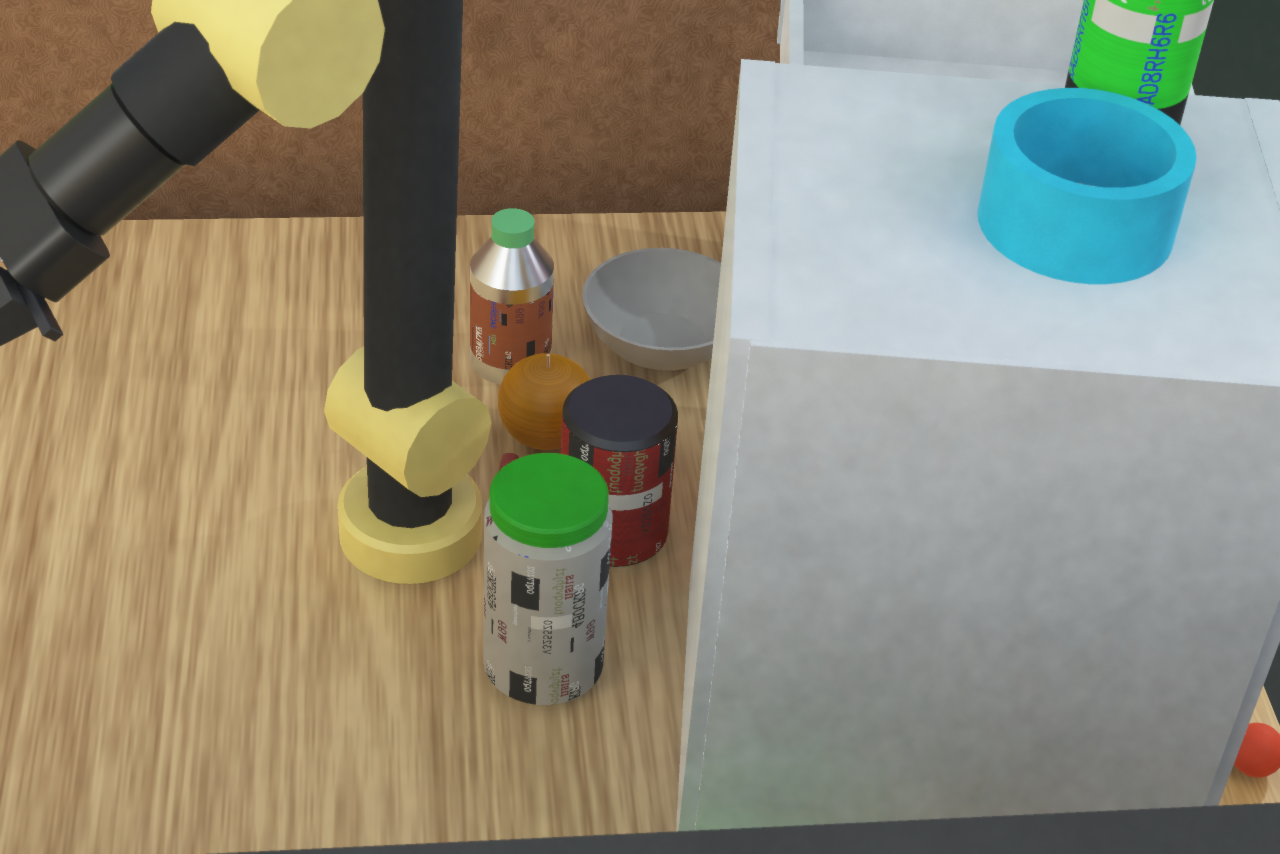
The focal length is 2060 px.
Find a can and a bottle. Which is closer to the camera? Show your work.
Can: at (626, 456), depth ~ 129.2 cm
Bottle: at (510, 296), depth ~ 144.3 cm
Depths: 129.2 < 144.3
Closer: can
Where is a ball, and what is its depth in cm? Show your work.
Pixel: (1259, 751)
Endpoints: (1252, 776), (1271, 727)
Apparent span = sqrt((1271 - 1252)**2 + (776 - 727)**2) = 53 px
Physical span ~ 3.1 cm
Distance from the camera = focal length * physical span / apparent span = 2060 * 3.1 / 53 = 120.5 cm
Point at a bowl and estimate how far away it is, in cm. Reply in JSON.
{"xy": [655, 306], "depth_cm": 156.3}
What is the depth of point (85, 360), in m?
1.492
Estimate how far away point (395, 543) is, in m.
1.317
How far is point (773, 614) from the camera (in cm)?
102.4
